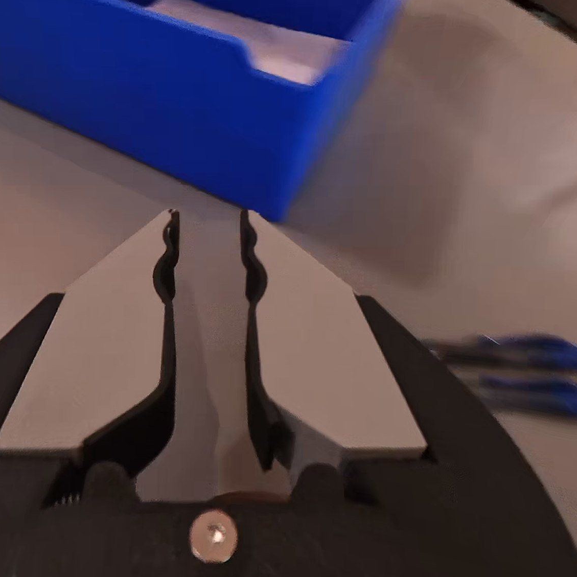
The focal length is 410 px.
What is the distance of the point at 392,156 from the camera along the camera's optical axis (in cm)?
27.3

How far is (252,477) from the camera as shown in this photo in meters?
0.168

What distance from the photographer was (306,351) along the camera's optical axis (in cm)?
8.4

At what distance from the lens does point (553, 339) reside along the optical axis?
220mm

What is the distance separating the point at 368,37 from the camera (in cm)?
19.0

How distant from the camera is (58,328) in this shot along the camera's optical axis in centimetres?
7.8

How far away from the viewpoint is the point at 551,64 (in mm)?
354

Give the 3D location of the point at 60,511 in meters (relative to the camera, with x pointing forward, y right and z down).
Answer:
(0.050, -0.029, 0.028)

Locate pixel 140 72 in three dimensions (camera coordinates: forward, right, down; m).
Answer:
(0.167, -0.067, -0.098)

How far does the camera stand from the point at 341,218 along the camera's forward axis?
0.240m

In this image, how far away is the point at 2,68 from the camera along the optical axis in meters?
0.205

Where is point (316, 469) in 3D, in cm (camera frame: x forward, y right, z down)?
(6.4, 0.3, 2.6)
